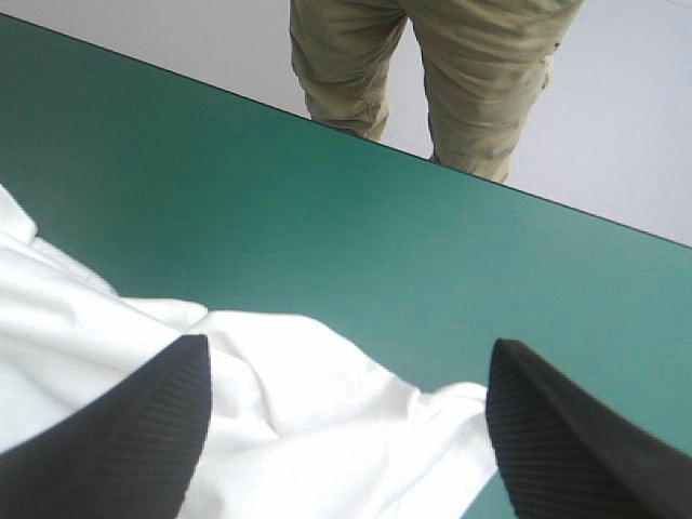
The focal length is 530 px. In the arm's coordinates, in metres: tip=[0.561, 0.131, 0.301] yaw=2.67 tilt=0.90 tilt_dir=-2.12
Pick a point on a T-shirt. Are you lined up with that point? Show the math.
T-shirt: at (304, 434)
Where the gripper would land if it went straight down: (306, 473)
Gap right in the picture ≈ -0.002 m
Gap up in the picture ≈ 0.019 m
Picture right, in the arm's axes = (cos(yaw), sin(yaw)) = (cos(2.67), sin(2.67)) = (-0.891, 0.454)
Picture up, in the arm's axes = (-sin(yaw), cos(yaw)) = (-0.454, -0.891)
Move = gap right * picture right + gap up * picture up = -0.002 * (-0.891, 0.454) + 0.019 * (-0.454, -0.891) = (-0.007, -0.018) m
Target = tip + move = (0.561, 0.131) + (-0.007, -0.018) = (0.554, 0.113) m
Length of the move = sqrt((-0.007)^2 + (-0.018)^2) = 0.019 m
Lined up (within 0.02 m)? 0.019 < 0.02, so yes
